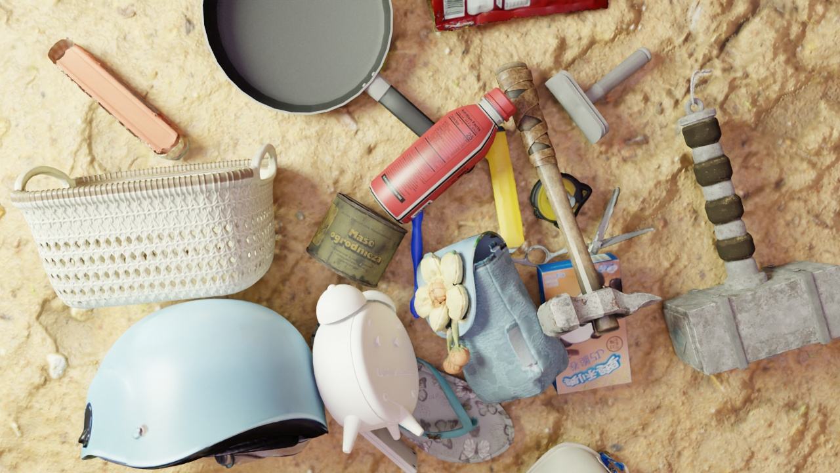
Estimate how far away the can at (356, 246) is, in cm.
67.0
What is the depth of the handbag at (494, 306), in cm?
65.4
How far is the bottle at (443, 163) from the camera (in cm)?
65.9
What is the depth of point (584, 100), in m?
0.663
